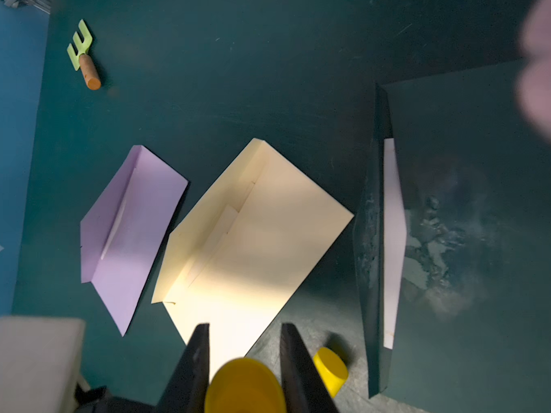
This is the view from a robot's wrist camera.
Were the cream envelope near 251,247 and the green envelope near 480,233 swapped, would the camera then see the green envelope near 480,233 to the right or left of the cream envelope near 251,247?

left

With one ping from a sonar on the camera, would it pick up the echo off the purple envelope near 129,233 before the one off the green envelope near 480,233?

no

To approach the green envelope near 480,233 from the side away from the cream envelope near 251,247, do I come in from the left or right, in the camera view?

right

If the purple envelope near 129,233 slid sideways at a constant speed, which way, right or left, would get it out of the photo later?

right

